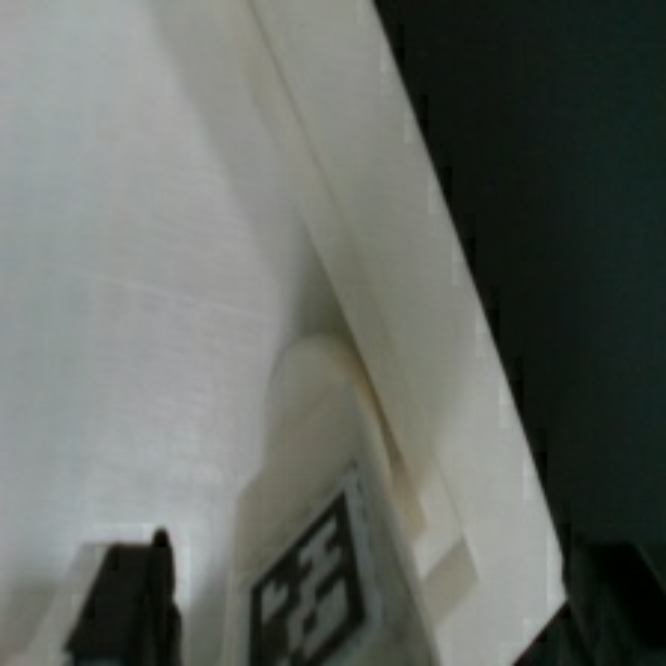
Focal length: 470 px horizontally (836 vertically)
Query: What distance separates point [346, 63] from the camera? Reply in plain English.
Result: The camera is 9.8 centimetres from point [346, 63].
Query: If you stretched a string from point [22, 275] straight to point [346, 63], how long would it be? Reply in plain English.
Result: 9.2 centimetres
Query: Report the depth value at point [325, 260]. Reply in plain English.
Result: It's 10.5 centimetres away.
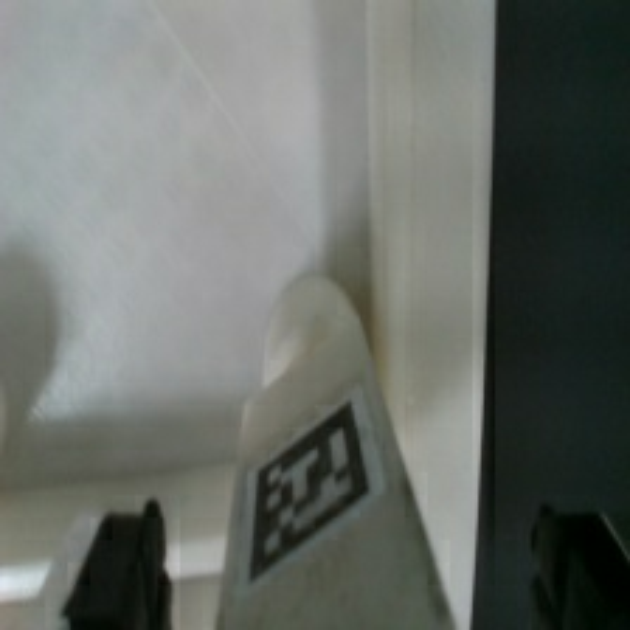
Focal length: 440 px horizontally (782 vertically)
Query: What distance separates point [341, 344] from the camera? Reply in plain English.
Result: The camera is 10.9 centimetres from point [341, 344].
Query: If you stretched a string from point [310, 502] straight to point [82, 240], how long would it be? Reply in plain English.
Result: 9.7 centimetres
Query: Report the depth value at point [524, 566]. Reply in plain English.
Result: It's 17.3 centimetres away.
